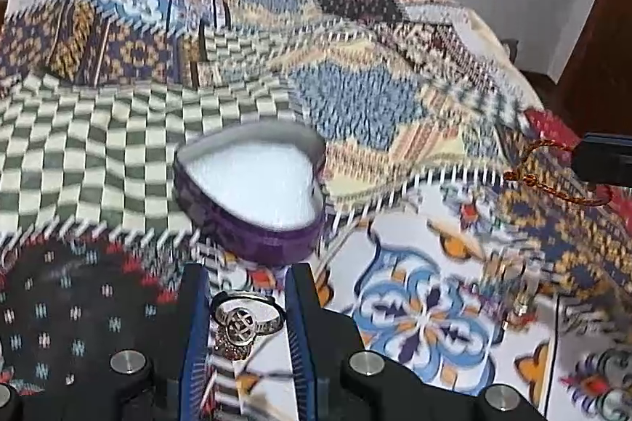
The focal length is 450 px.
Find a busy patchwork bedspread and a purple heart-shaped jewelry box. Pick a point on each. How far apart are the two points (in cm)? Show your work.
Busy patchwork bedspread: pixel (40, 236), depth ≈ 24.6 cm
Purple heart-shaped jewelry box: pixel (266, 247), depth ≈ 24.9 cm
Difference across the image ≈ 13.6 cm
Depth difference = 24.9 - 24.6 = 0.3 cm
Distance = sqrt(difference across the image^2 + depth difference^2) = sqrt(13.6^2 + 0.3^2) = 13.6 cm
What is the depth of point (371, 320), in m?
0.199
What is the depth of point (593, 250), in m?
0.252
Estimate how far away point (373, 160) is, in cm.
32.9
